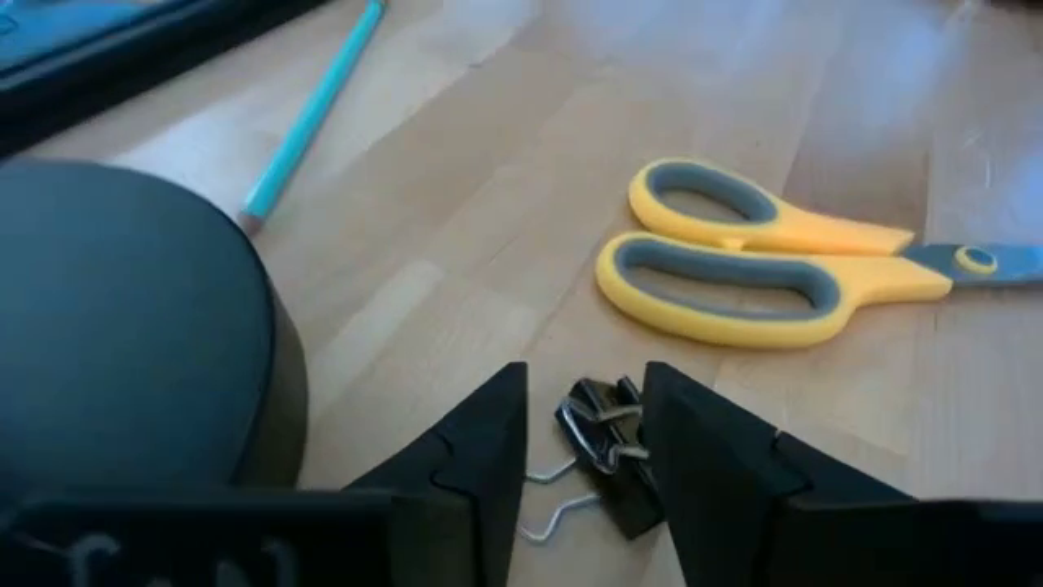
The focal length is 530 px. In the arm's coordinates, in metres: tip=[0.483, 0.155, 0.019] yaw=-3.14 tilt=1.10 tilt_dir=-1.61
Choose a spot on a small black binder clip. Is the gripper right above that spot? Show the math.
Small black binder clip: at (598, 408)
Going straight down, the gripper lands at: (563, 436)
Offset right in the image ~ 0.009 m
Offset up in the image ~ 0.006 m
Image right, in the arm's axes = (cos(yaw), sin(yaw)) = (cos(-3.14), sin(-3.14)) = (-1.000, -0.002)
Image up, in the arm's axes = (-sin(yaw), cos(yaw)) = (0.002, -1.000)
Move = offset right * image right + offset up * image up = 0.009 * (-1.000, -0.002) + 0.006 * (0.002, -1.000) = (-0.009, -0.006) m
Target = tip + move = (0.483, 0.155) + (-0.009, -0.006) = (0.474, 0.149) m
Length of the move = sqrt((-0.009)**2 + (-0.006)**2) = 0.011 m
Lined up (within 0.02 m)? 0.011 < 0.02, so yes
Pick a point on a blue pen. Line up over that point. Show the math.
Blue pen: at (263, 198)
Going straight down, the gripper lands at: (563, 436)
Offset right in the image ~ -0.094 m
Offset up in the image ~ 0.078 m
Image right, in the arm's axes = (cos(yaw), sin(yaw)) = (cos(-3.14), sin(-3.14)) = (-1.000, -0.002)
Image up, in the arm's axes = (-sin(yaw), cos(yaw)) = (0.002, -1.000)
Move = offset right * image right + offset up * image up = -0.094 * (-1.000, -0.002) + 0.078 * (0.002, -1.000) = (0.094, -0.078) m
Target = tip + move = (0.483, 0.155) + (0.094, -0.078) = (0.577, 0.077) m
Length of the move = sqrt(0.094**2 + (-0.078)**2) = 0.122 m
Lined up before moving (within 0.02 m)? 0.122 >= 0.02, so no
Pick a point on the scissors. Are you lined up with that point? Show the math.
Scissors: at (849, 263)
Going straight down, the gripper lands at: (563, 436)
Offset right in the image ~ 0.090 m
Offset up in the image ~ 0.056 m
Image right, in the arm's axes = (cos(yaw), sin(yaw)) = (cos(-3.14), sin(-3.14)) = (-1.000, -0.002)
Image up, in the arm's axes = (-sin(yaw), cos(yaw)) = (0.002, -1.000)
Move = offset right * image right + offset up * image up = 0.090 * (-1.000, -0.002) + 0.056 * (0.002, -1.000) = (-0.090, -0.056) m
Target = tip + move = (0.483, 0.155) + (-0.090, -0.056) = (0.393, 0.099) m
Length of the move = sqrt((-0.090)**2 + (-0.056)**2) = 0.106 m
Lined up (within 0.02 m)? 0.106 >= 0.02, so no
